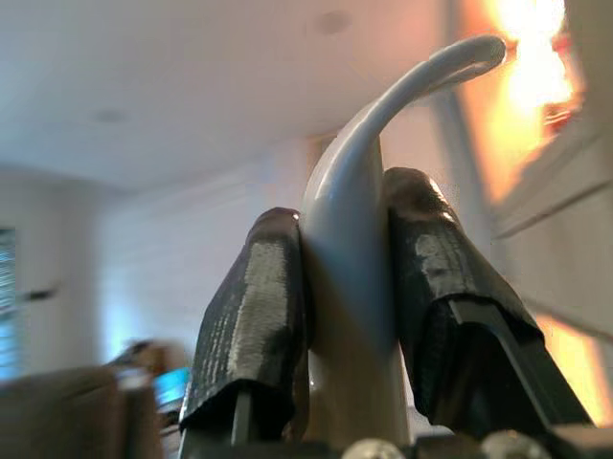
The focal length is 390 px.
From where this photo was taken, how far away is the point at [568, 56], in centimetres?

69.6

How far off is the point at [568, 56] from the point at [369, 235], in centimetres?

83.4

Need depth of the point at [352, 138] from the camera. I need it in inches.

3.0

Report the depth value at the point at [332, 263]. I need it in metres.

0.075

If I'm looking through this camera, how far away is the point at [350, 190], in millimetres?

75

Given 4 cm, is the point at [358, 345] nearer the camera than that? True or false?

False.

